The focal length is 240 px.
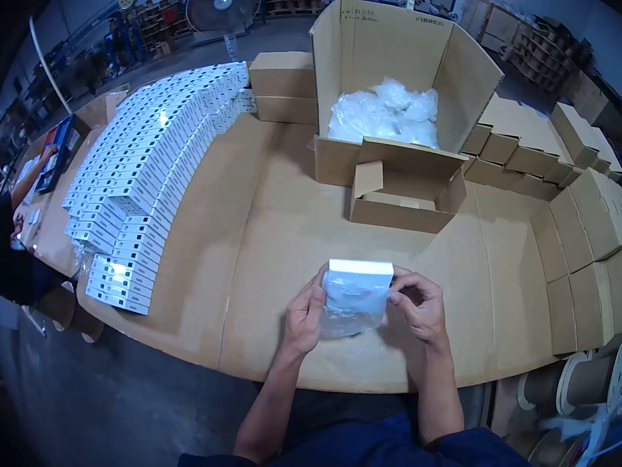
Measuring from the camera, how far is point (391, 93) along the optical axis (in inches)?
20.76

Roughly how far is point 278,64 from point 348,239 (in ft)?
1.585

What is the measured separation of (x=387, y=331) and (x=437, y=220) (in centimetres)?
24.9

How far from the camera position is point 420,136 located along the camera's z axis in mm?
528

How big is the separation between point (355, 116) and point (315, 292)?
1.343 feet

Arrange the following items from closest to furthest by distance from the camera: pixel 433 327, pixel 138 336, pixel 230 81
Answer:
pixel 433 327
pixel 138 336
pixel 230 81

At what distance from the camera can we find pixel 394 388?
37.5 cm

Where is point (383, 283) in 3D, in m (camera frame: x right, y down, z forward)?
(0.097, 0.066, 0.306)

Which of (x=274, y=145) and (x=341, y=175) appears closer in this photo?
(x=341, y=175)

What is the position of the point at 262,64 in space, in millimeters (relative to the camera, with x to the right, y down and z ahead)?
(-137, -450, 516)

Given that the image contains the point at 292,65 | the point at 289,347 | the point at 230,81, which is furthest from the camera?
the point at 230,81

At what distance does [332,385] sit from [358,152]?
452mm

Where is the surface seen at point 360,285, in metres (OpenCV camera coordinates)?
(0.066, 0.069, 0.309)

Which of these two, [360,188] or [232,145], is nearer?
[360,188]

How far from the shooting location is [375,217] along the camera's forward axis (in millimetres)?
470

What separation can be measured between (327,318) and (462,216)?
17.49 inches

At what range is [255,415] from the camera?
31.7 centimetres

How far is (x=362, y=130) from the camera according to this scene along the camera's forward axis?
49.9 cm

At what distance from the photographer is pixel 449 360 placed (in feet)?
0.984

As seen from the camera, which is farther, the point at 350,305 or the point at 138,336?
the point at 138,336

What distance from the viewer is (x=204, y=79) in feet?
1.769

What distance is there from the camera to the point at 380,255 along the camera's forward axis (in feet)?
1.608

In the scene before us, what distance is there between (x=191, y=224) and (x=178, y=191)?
0.101 meters
